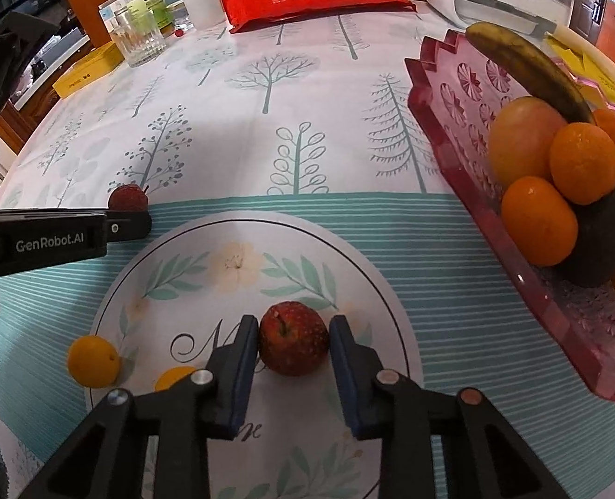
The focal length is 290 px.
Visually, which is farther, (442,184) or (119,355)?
(442,184)

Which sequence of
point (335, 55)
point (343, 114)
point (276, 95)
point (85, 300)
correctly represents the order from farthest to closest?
point (335, 55)
point (276, 95)
point (343, 114)
point (85, 300)

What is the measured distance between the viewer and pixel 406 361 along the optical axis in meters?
0.123

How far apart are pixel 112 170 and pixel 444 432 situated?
0.978 ft

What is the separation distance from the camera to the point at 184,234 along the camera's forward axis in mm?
169

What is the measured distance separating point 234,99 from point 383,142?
14.4 centimetres

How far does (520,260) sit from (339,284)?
9.2 cm

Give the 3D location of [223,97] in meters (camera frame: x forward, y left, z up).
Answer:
(0.235, 0.079, 0.146)

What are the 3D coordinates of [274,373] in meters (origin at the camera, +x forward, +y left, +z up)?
(0.128, 0.015, -0.060)

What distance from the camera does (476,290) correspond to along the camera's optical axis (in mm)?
133

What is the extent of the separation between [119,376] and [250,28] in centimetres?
44.8

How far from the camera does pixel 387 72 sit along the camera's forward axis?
0.228 m

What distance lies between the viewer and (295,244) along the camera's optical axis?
0.157 meters

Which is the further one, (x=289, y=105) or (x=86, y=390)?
(x=289, y=105)

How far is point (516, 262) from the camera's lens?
68mm

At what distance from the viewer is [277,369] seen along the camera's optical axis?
113 mm

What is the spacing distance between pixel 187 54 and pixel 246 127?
24.9cm

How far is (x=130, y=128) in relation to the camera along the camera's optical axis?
241mm

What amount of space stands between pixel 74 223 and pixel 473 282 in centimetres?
18.9

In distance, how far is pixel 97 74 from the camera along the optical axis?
14.25 inches

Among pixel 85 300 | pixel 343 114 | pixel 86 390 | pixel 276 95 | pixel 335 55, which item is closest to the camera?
pixel 86 390

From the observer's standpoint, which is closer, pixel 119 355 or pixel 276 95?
pixel 119 355

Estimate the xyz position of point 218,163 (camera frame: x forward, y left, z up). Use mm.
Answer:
(194, 65, 63)
